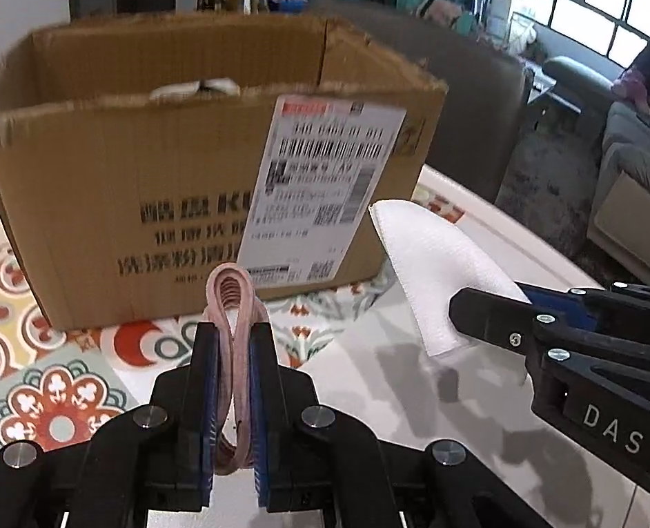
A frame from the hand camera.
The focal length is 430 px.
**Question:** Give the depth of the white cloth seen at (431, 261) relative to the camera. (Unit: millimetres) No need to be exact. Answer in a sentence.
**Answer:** The camera sees the white cloth seen at (431, 261) at a depth of 176 mm.

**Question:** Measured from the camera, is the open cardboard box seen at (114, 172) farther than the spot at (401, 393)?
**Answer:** no

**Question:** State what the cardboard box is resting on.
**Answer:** The cardboard box is resting on a table with a colorful patterned covering.

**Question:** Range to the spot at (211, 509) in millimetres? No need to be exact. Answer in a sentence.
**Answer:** The camera's distance to the spot at (211, 509) comes out to 174 mm.

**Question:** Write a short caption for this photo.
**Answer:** Two black grippers hold folded pieces of pink and white material in front of a cardboard box on a table.

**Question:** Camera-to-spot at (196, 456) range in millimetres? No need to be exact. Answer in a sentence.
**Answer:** The depth of the spot at (196, 456) is 69 mm.

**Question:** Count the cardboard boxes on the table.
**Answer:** There is one cardboard box on the table.

